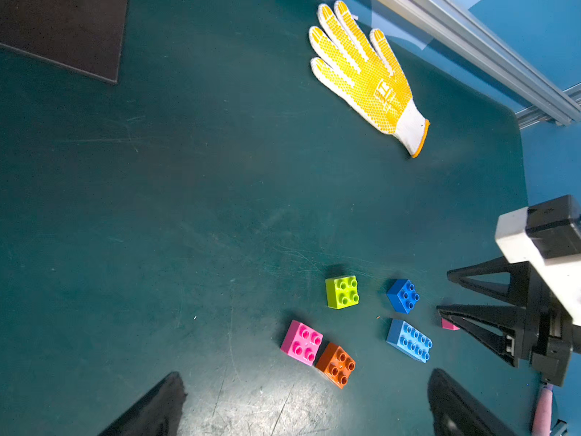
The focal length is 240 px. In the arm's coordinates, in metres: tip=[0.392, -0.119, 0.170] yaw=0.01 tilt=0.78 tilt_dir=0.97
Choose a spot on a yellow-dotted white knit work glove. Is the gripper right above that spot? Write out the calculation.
Yellow-dotted white knit work glove: pixel (366, 75)
Where the gripper would land: (225, 305)
Offset right in the picture ~ 0.171 m
Offset up in the picture ~ 0.274 m
Picture right, in the arm's axes = (cos(yaw), sin(yaw)) = (cos(0.01), sin(0.01)) = (1.000, 0.010)
Picture up, in the arm's axes = (-sin(yaw), cos(yaw)) = (-0.010, 1.000)
Move = offset right * picture right + offset up * picture up = 0.171 * (1.000, 0.010) + 0.274 * (-0.010, 1.000) = (0.168, 0.276) m
Target = tip + move = (0.392, -0.119) + (0.168, 0.276) = (0.560, 0.157) m
Distance to move = sqrt(0.168**2 + 0.276**2) = 0.323 m
Lined up (within 0.02 m)? 0.323 >= 0.02, so no
